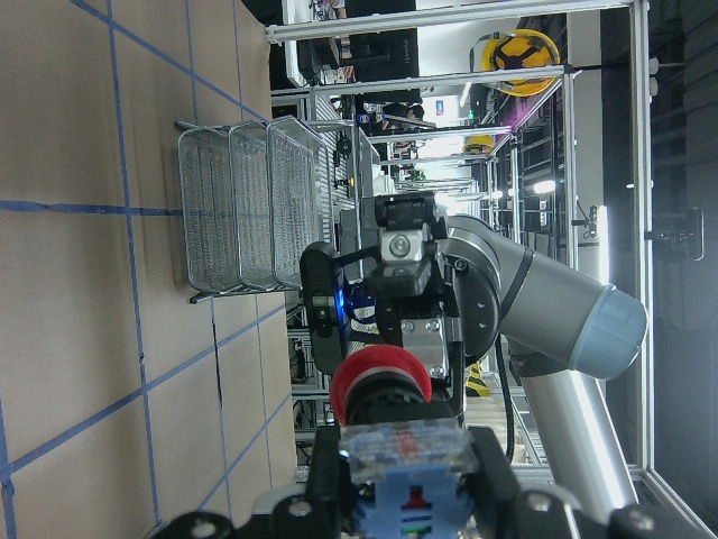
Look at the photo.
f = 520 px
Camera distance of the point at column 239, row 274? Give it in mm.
Approx. 813mm
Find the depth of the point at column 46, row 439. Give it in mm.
Approx. 523mm
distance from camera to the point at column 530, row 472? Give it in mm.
Approx. 993mm
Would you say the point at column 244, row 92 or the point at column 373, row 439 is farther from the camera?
The point at column 244, row 92
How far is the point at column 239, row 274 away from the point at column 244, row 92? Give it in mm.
Approx. 526mm
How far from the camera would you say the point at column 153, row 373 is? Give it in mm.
Approx. 729mm
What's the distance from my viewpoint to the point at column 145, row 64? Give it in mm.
Approx. 741mm
